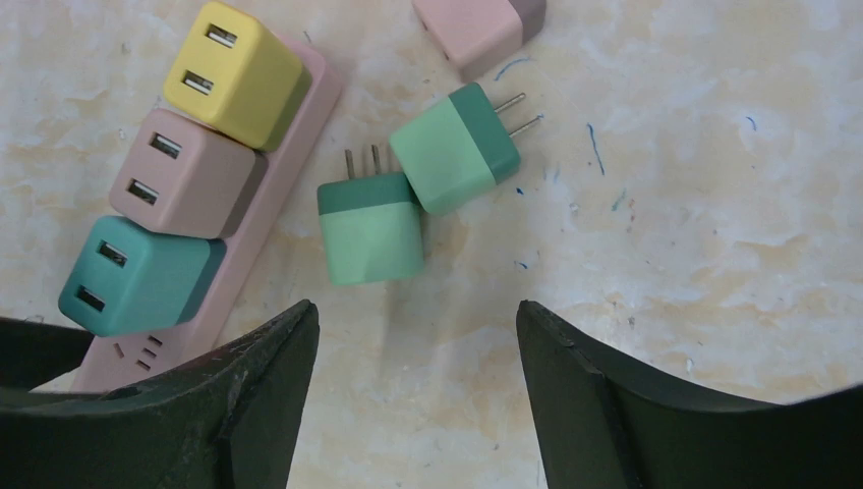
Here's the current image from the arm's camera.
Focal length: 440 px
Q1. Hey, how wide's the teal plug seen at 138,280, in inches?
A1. Approximately 1.9 in

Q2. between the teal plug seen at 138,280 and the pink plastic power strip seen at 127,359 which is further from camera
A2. The pink plastic power strip

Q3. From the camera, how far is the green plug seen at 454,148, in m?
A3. Approximately 0.182 m

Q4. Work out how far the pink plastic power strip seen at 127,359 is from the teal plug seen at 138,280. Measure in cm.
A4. Approximately 7.3 cm

